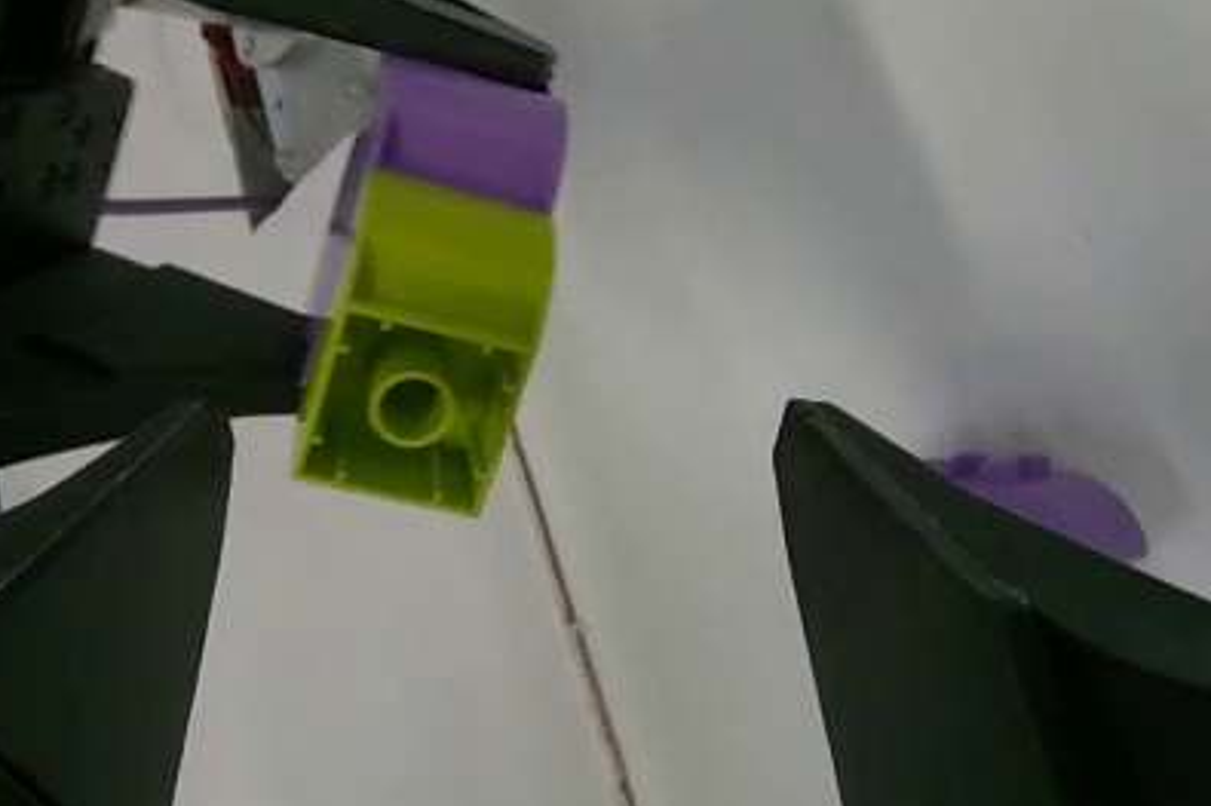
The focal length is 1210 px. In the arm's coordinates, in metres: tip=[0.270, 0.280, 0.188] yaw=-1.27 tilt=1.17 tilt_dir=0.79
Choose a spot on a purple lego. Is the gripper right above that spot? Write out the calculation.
Purple lego: pixel (1071, 504)
Where the gripper would land: (1137, 392)
Offset right in the image ≈ -0.008 m
Offset up in the image ≈ -0.025 m
Image right, in the arm's axes = (cos(yaw), sin(yaw)) = (cos(-1.27), sin(-1.27)) = (0.296, -0.955)
Image up, in the arm's axes = (-sin(yaw), cos(yaw)) = (0.955, 0.296)
Move = offset right × image right + offset up × image up = -0.008 × (0.296, -0.955) + (-0.025) × (0.955, 0.296) = (-0.026, 0.000) m
Goal = tip + move = (0.270, 0.280) + (-0.026, 0.000) = (0.244, 0.280) m
Distance to move = √((-0.026)² + 0.000²) = 0.026 m
Lined up (within 0.02 m)? 0.026 ≥ 0.02, so no
